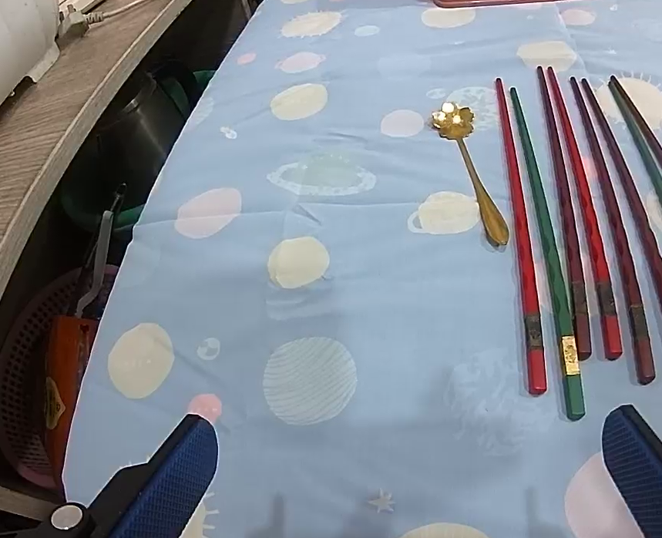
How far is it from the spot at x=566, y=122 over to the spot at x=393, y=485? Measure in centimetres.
I'd say 25 centimetres.
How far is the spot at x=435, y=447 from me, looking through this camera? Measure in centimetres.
19 centimetres from the camera.
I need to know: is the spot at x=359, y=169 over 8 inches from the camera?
yes
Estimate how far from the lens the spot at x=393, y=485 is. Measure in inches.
Approximately 7 inches.
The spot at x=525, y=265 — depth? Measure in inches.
It's 9 inches away.
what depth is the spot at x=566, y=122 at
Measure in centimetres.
The spot at x=566, y=122 sits about 28 centimetres away.
